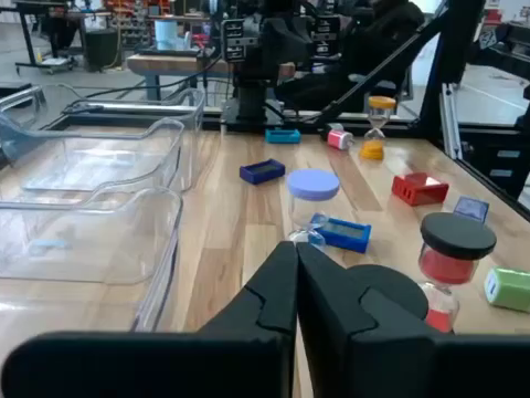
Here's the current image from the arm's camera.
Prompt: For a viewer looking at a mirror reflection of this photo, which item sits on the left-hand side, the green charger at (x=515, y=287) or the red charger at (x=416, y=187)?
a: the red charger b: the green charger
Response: b

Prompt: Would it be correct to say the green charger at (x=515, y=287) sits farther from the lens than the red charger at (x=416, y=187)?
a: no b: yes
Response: a

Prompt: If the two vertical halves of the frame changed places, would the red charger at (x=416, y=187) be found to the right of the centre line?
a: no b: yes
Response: a

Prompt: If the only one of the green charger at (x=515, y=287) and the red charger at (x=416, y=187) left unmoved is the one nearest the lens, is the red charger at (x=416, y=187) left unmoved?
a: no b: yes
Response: a

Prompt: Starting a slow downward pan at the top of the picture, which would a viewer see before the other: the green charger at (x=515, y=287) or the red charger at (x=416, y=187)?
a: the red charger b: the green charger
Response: a

